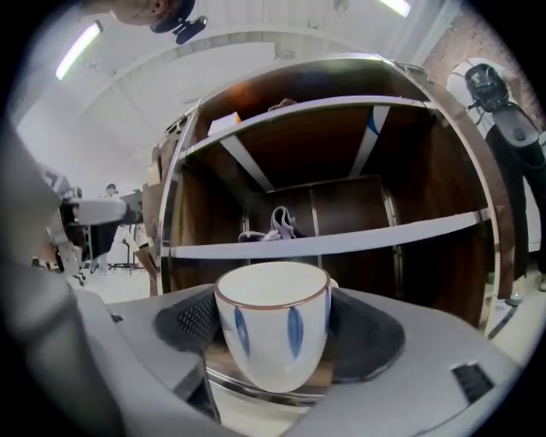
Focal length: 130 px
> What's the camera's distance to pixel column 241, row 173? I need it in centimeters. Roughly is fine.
49 cm, roughly.
